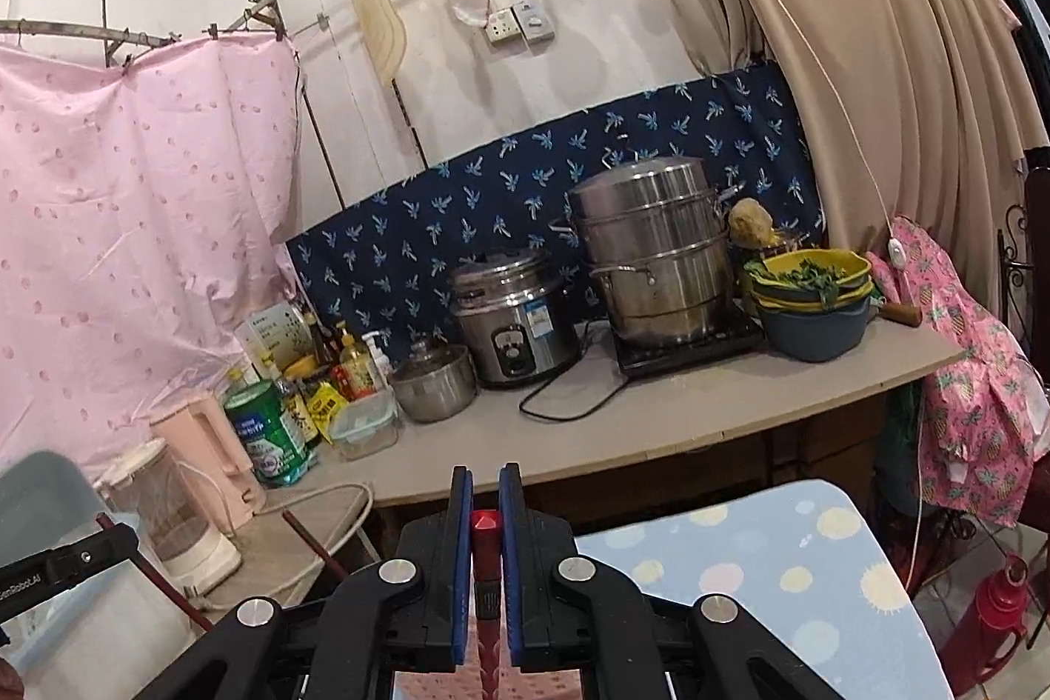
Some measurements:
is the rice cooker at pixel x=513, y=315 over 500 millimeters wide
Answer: no
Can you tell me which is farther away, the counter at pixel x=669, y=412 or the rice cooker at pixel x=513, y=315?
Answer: rice cooker
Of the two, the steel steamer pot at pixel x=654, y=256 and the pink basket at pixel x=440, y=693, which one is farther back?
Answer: steel steamer pot
